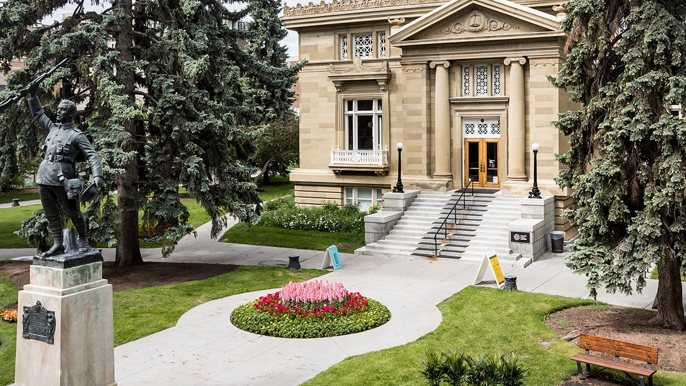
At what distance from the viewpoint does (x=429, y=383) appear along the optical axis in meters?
10.7

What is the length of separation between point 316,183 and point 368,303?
1750cm

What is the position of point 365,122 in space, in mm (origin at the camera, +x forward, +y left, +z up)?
(32860, -1244, 3787)

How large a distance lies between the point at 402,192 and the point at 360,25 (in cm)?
1021

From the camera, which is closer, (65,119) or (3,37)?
(65,119)

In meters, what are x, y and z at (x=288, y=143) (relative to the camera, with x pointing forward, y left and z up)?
(51.81, 4.50, 4.19)

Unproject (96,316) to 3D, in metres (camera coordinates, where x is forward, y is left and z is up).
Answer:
(10.22, 3.88, -1.94)

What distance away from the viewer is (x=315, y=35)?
33764 millimetres

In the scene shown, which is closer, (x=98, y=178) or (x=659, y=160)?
(x=98, y=178)

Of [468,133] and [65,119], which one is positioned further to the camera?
[468,133]

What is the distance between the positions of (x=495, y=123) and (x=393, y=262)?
9855 mm

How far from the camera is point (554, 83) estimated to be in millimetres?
14910

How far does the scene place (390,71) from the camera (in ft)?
102

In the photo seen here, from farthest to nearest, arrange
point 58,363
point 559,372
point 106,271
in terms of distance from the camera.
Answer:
point 106,271
point 559,372
point 58,363

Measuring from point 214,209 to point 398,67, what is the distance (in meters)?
14.9

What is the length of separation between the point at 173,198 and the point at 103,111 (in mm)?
3513

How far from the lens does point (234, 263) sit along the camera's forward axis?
930 inches

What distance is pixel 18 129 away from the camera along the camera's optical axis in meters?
20.2

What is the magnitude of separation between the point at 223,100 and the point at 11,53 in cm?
669

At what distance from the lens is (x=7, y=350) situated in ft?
46.1

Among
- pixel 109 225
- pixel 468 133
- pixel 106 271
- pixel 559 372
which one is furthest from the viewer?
pixel 468 133

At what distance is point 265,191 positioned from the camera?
4973 centimetres

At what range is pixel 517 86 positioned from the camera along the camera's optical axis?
88.0 feet
